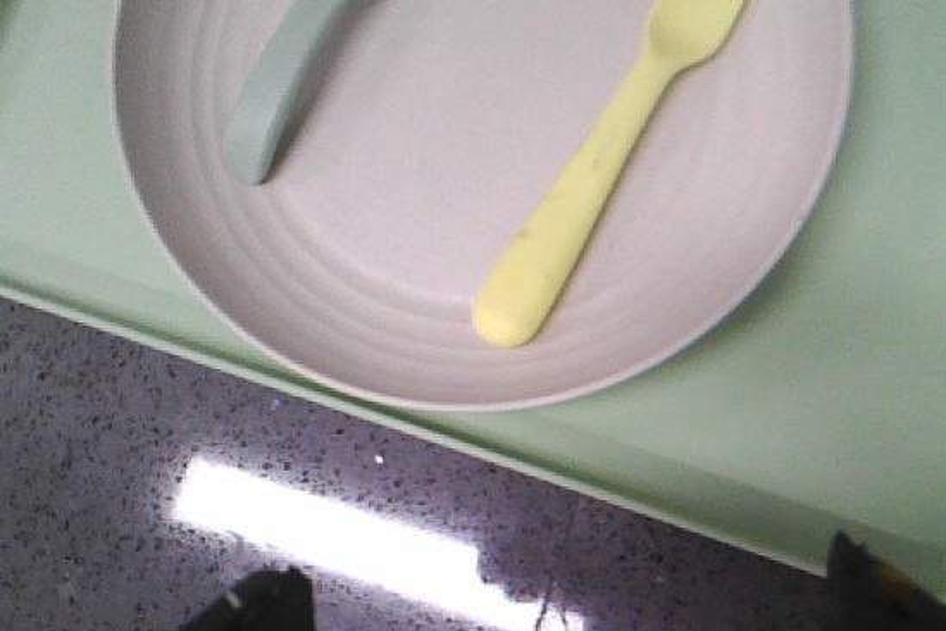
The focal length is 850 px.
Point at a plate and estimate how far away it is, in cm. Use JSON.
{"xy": [450, 107], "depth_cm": 28.3}
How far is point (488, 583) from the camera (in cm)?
27.0
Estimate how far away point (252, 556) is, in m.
0.277
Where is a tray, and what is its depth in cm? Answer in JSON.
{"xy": [883, 397], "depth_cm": 26.2}
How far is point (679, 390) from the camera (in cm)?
26.8
